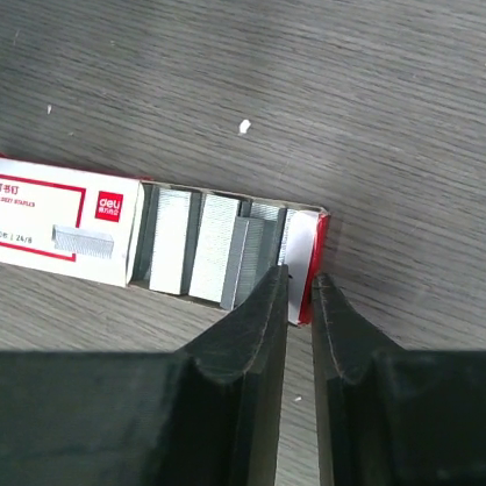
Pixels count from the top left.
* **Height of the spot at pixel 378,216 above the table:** 0.0 cm
